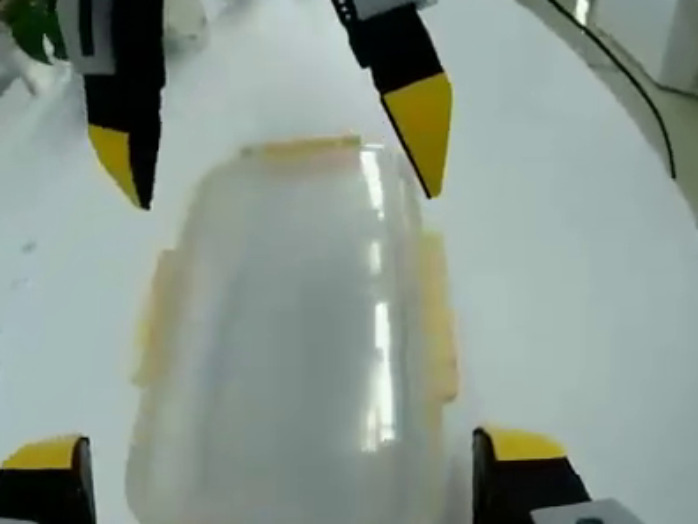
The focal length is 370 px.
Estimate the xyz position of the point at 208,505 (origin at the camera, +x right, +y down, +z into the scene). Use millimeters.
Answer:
(-66, 125, 152)

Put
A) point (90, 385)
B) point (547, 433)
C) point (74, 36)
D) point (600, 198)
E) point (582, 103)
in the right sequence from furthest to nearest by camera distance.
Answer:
point (582, 103) > point (600, 198) > point (90, 385) > point (547, 433) > point (74, 36)

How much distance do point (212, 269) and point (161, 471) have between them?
13.0 centimetres

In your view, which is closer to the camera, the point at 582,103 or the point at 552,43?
the point at 582,103

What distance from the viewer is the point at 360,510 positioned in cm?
14.9

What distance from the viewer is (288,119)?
0.992 ft

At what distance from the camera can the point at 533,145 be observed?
261 mm

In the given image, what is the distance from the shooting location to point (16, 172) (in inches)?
13.53

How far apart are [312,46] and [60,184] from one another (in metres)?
0.319

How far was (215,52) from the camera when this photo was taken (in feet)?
1.327

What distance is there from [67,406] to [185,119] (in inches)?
11.07

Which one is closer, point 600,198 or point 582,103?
point 600,198

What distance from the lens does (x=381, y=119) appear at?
29.0cm

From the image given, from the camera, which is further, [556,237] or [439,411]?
[556,237]

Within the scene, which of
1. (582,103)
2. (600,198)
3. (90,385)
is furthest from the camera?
(582,103)

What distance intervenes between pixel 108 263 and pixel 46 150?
10.90 inches

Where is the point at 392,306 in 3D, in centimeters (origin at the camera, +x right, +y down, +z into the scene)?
(2.4, 2.4, 20.5)

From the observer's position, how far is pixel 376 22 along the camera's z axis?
9.3cm

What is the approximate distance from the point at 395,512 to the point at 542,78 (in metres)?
0.381

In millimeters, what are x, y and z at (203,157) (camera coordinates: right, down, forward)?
(-119, -88, 289)

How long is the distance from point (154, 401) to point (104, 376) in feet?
0.143

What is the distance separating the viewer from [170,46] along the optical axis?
1.379 ft

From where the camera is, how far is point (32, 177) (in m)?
0.325
